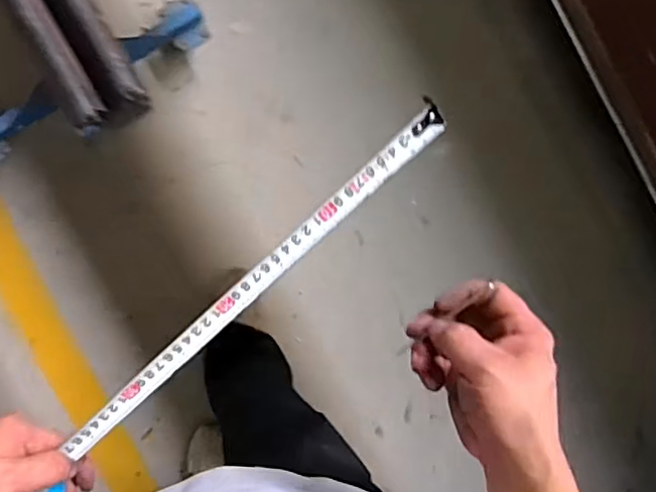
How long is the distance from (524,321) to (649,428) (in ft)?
4.503

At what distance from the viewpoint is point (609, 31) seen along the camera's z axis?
5.522ft

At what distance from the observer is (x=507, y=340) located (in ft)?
1.461

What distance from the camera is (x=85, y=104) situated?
23.27 inches

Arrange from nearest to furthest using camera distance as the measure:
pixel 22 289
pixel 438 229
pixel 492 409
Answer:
pixel 492 409 → pixel 22 289 → pixel 438 229

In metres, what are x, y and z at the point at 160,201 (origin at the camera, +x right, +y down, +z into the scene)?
(-0.404, -0.108, 1.440)

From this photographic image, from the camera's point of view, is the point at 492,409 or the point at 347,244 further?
the point at 347,244

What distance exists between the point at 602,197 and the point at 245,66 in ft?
3.060

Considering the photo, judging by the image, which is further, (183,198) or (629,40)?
(629,40)

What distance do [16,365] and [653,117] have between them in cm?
168.9

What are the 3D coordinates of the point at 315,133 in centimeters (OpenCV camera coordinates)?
(-3.5, -27.1, 152.1)

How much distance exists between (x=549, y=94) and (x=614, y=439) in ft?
2.951

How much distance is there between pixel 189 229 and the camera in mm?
1465

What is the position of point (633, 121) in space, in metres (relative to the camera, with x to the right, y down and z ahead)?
(0.702, -0.282, 1.546)

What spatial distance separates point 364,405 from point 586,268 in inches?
26.77

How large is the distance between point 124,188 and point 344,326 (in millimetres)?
628

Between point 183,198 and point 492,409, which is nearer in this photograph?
point 492,409

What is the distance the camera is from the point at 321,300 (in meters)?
1.501

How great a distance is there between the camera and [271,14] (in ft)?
4.855

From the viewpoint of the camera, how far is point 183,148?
141.7 cm

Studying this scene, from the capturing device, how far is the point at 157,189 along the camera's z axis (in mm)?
1430

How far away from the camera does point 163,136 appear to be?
1.405 metres

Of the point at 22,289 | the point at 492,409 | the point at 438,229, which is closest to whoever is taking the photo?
the point at 492,409
